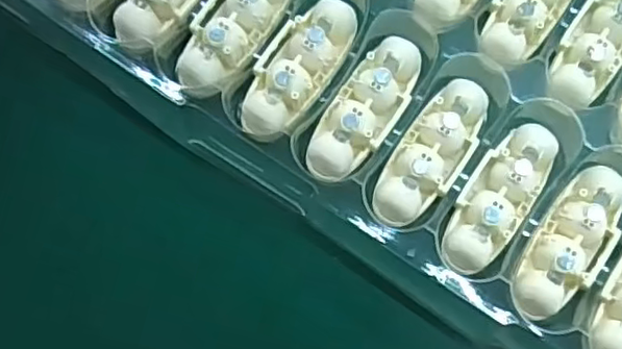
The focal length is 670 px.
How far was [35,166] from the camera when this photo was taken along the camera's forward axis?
0.282 meters

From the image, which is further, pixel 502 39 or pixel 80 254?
pixel 80 254

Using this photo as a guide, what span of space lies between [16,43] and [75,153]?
48mm

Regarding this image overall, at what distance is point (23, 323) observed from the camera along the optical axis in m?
0.282

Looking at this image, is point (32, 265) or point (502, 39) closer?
point (502, 39)

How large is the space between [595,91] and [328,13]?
0.360 feet

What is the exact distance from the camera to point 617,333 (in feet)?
0.764

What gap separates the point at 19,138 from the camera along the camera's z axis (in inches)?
10.94

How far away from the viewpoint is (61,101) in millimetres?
275

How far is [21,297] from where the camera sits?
0.283 metres

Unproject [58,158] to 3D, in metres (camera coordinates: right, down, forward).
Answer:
(-0.103, -0.006, 0.282)

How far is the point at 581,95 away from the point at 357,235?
0.334ft

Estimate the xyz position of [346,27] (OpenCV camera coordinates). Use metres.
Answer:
(0.015, -0.059, 0.269)

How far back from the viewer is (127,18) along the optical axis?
0.867 feet

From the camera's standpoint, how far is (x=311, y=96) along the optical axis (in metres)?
0.264

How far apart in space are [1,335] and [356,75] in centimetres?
17.9

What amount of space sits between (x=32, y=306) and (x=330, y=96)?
0.151 metres

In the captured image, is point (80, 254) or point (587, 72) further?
point (80, 254)

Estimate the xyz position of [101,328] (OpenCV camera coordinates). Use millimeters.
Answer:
(-87, 64, 283)

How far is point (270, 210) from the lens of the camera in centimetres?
26.1
